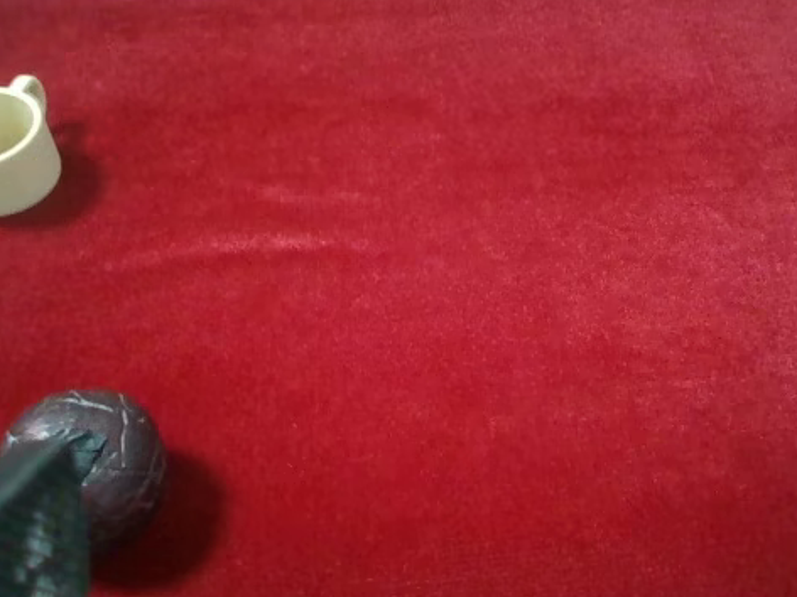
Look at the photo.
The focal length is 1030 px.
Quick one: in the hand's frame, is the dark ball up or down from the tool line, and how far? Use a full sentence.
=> Viewed through the wrist-mounted camera, the dark ball is displaced vertically from the gripper's boresight by 0.8 centimetres up.
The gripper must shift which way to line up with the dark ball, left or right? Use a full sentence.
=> From the hand's current position, the dark ball is to the left.
